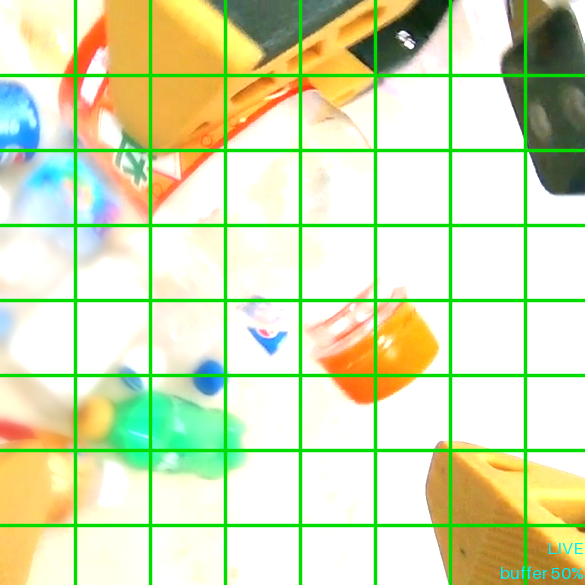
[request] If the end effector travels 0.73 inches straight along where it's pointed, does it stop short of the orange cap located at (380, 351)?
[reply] yes
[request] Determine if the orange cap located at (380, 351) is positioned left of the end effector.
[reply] no
